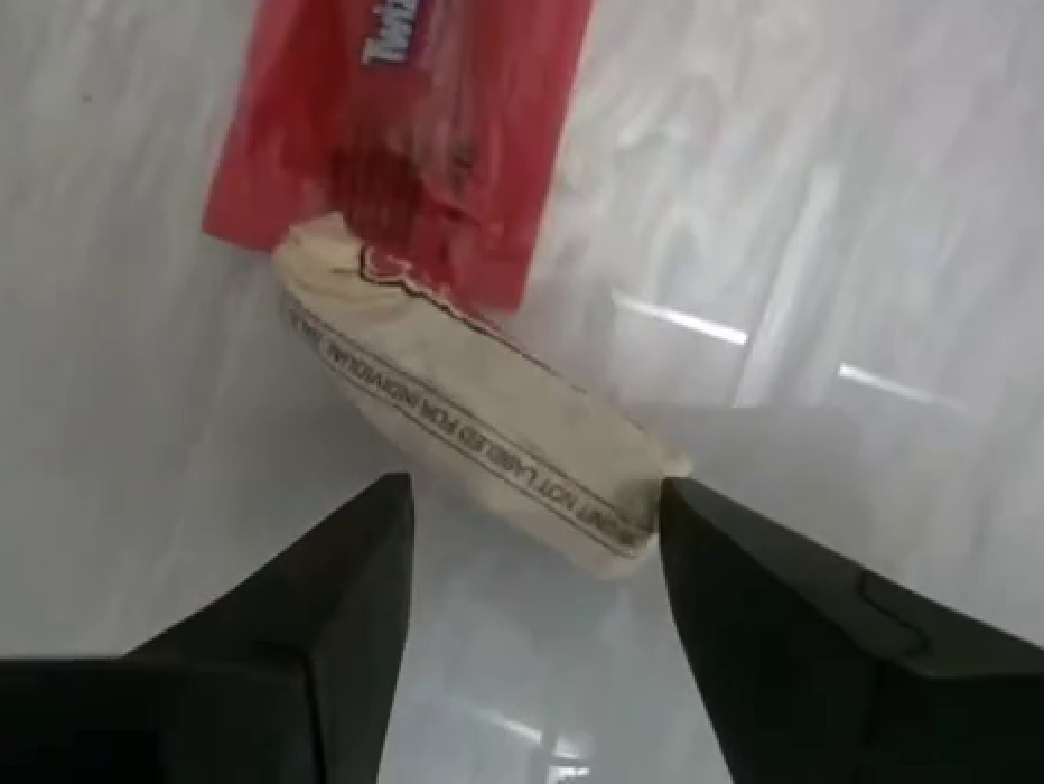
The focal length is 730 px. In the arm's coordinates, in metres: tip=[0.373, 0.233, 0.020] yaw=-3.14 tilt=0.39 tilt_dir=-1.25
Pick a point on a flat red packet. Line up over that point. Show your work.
Flat red packet: pixel (402, 113)
Spot straight below the gripper: (540, 507)
Error right in the image ≈ -0.022 m
Error up in the image ≈ 0.062 m
Image right, in the arm's axes = (cos(yaw), sin(yaw)) = (cos(-3.14), sin(-3.14)) = (-1.000, -0.002)
Image up, in the arm's axes = (-sin(yaw), cos(yaw)) = (0.002, -1.000)
Move = error right · image right + error up · image up = -0.022 · (-1.000, -0.002) + 0.062 · (0.002, -1.000) = (0.022, -0.062) m
Goal = tip + move = (0.373, 0.233) + (0.022, -0.062) = (0.395, 0.171) m
Length of the move = √(0.022² + (-0.062)²) = 0.066 m
Already lined up (within 0.02 m)? 0.066 ≥ 0.02, so no
